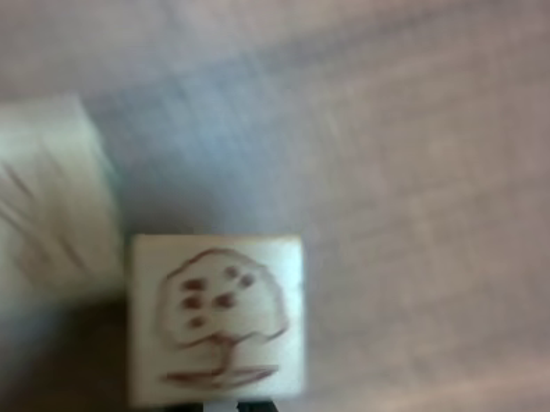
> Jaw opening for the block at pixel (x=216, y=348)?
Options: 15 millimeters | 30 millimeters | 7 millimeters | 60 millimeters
30 millimeters
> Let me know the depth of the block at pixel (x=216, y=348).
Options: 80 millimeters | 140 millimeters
80 millimeters
